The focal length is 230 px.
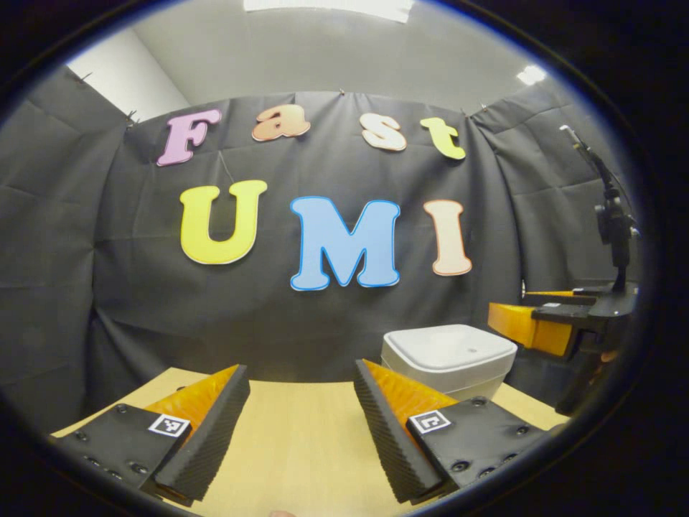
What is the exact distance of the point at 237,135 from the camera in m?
0.640

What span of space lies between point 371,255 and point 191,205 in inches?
24.26

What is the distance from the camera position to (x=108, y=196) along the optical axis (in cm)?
53.4

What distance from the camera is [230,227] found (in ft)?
2.104

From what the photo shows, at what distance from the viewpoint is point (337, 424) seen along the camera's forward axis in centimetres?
44.2

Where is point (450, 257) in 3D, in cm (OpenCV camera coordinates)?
(37.9, -0.7, 75.5)

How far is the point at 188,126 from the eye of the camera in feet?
1.987

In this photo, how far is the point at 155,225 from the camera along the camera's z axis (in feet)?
1.928

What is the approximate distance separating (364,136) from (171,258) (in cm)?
82.0

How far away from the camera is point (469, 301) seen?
0.771 meters

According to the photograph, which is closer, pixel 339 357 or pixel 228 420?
pixel 228 420

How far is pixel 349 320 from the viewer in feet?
2.305

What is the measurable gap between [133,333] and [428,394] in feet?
3.272

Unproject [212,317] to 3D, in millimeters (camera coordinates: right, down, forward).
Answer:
(-415, 216, 625)

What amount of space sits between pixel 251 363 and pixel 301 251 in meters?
0.460

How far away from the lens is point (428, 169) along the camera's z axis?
74.8 centimetres

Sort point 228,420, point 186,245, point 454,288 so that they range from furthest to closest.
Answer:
point 454,288 > point 186,245 > point 228,420

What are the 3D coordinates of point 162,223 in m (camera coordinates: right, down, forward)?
(-0.610, -0.146, 0.594)

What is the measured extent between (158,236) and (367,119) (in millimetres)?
891

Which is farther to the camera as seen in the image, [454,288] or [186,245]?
[454,288]

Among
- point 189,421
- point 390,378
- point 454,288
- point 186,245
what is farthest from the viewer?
point 454,288

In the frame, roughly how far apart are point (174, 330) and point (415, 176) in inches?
41.07
